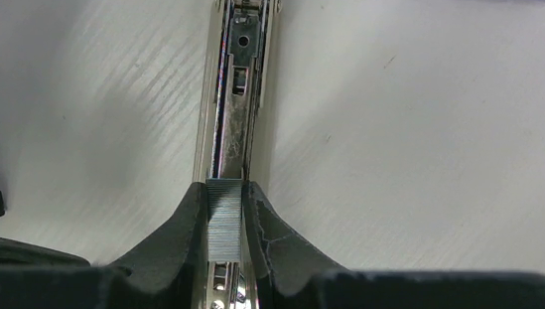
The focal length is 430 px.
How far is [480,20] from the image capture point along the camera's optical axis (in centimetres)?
19.4

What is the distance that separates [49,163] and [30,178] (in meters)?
0.01

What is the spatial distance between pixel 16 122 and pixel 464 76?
206 mm

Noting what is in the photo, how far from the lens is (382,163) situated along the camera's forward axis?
7.87 inches

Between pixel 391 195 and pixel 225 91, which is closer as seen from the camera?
pixel 225 91

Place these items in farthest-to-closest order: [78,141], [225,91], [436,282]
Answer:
[78,141] > [225,91] > [436,282]

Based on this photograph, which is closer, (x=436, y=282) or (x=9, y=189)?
(x=436, y=282)

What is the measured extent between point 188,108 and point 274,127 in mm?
40

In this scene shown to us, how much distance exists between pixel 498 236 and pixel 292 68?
12.1cm

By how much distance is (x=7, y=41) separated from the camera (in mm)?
186

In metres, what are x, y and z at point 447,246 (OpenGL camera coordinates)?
(0.079, -0.042, -0.206)

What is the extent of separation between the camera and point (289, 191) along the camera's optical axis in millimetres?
200

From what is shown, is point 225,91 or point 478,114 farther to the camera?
point 478,114

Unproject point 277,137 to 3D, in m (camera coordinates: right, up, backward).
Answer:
(0.002, 0.008, -0.196)

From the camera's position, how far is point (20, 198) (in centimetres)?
19.4

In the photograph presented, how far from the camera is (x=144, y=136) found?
194 mm

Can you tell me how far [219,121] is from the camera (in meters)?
0.17

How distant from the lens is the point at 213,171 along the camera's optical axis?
17.6 cm

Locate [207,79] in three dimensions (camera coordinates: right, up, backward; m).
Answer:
(-0.029, 0.033, -0.185)

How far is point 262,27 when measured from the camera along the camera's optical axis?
6.13 inches

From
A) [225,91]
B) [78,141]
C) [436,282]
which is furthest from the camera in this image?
[78,141]

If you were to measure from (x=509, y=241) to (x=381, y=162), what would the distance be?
0.07 m

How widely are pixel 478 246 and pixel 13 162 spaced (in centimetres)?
22.0
